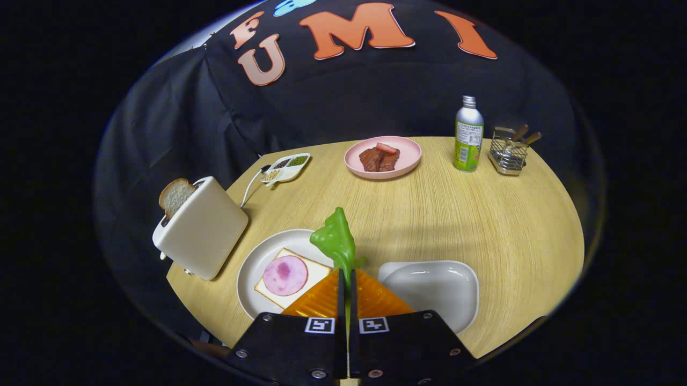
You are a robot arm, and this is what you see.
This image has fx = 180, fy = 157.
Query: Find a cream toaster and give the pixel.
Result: (204, 230)
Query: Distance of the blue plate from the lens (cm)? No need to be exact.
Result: Not in this picture
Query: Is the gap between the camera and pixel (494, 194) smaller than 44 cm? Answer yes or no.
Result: Yes
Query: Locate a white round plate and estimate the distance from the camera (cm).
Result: (252, 268), 25 cm
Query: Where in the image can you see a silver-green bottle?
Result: (468, 135)
